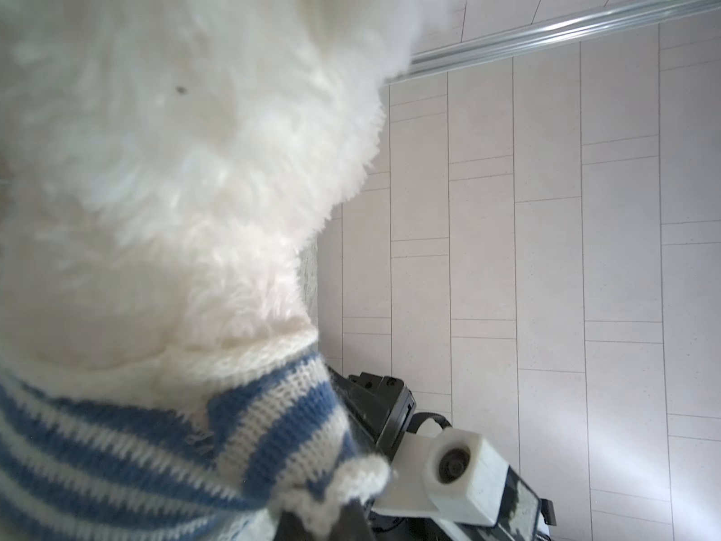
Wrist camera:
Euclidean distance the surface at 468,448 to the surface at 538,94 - 31 inches
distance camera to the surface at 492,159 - 29 inches
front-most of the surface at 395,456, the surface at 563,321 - the surface at 395,456
